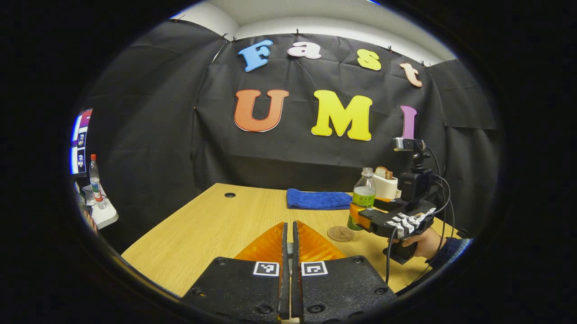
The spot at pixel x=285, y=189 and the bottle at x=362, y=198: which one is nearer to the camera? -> bottle at x=362, y=198
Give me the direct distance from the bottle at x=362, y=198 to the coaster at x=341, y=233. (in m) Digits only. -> 0.17
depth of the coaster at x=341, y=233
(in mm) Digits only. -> 375
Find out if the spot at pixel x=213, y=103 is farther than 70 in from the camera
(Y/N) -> N
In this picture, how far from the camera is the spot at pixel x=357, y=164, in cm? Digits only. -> 70
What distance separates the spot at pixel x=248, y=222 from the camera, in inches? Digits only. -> 16
